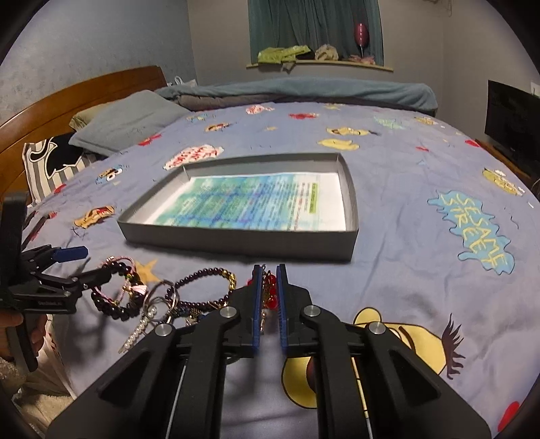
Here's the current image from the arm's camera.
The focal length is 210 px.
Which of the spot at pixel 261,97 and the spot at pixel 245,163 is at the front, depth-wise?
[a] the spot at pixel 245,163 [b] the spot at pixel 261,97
[a] the spot at pixel 245,163
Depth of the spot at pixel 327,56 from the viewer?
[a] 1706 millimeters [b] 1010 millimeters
[a] 1706 millimeters
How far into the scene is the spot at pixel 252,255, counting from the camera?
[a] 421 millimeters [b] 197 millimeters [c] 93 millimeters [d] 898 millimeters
[b] 197 millimeters
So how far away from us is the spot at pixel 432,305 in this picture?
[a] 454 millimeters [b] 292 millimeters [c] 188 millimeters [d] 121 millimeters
[d] 121 millimeters
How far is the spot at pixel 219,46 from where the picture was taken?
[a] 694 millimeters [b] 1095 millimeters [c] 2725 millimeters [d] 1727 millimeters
[d] 1727 millimeters
